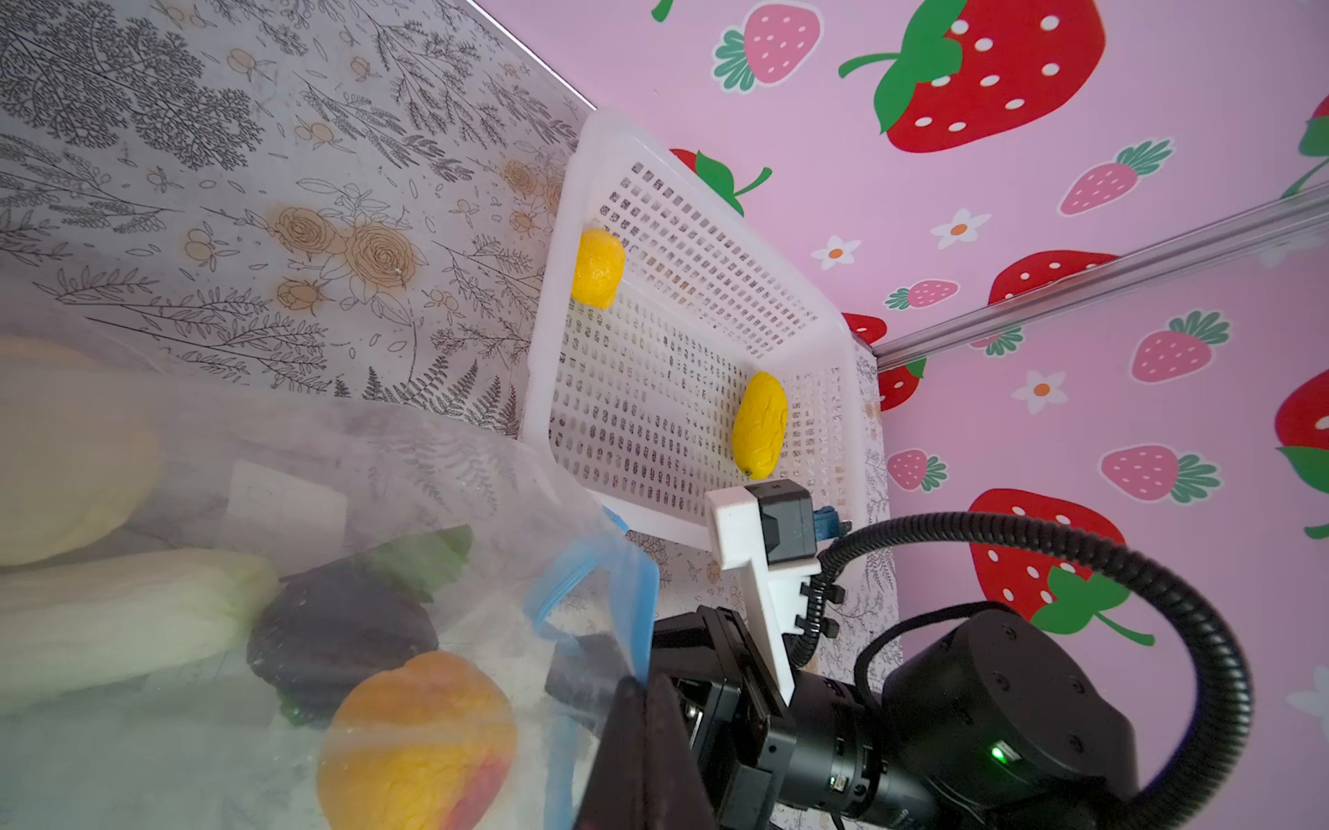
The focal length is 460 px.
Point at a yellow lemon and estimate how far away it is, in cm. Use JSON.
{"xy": [763, 413], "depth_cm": 47.1}
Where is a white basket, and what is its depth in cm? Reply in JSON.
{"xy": [644, 370], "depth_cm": 43.6}
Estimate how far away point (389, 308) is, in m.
0.30
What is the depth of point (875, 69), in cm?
44.7
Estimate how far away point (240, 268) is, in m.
0.26
